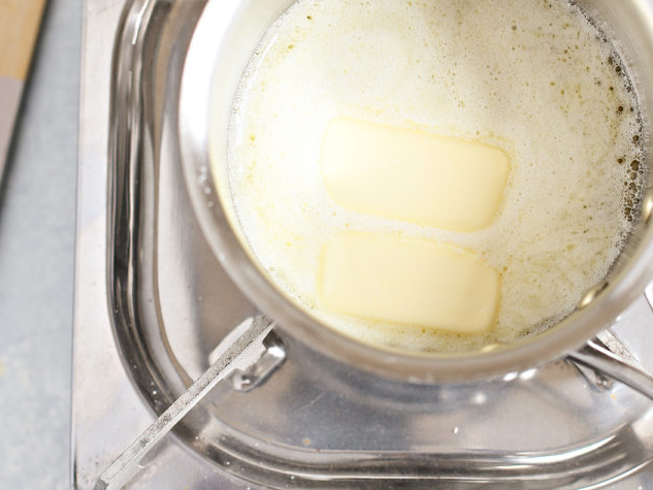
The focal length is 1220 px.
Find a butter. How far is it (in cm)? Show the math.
Position in the image: (413, 175)
Edge pixels: (322, 156), (501, 194)
Span in the image = sqrt((501 - 322)**2 + (194 - 156)**2) = 183 px
Actual span ~ 6.3 cm
Distance = focal length * actual span / span in the image = 1220 * 6.3 / 183 = 42.0 cm
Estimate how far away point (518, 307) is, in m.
0.413
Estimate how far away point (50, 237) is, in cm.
49.5
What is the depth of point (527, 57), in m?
0.420
